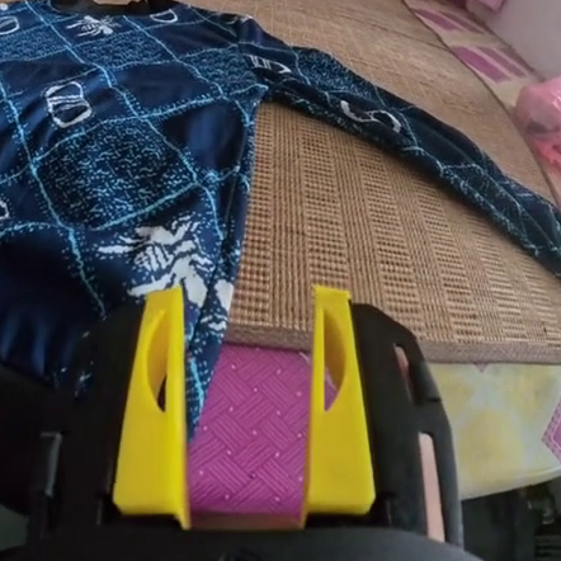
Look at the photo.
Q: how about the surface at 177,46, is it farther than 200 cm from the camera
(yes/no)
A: No.
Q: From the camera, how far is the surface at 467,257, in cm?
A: The camera is 61.5 cm from the surface at 467,257.
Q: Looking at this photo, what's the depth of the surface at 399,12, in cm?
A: Estimated at 157.7 cm.
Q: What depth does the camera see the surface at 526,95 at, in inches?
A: Close to 43.2 in.
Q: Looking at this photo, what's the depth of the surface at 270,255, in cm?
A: The surface at 270,255 sits about 51.2 cm away.
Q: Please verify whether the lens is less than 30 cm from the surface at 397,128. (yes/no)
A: No.
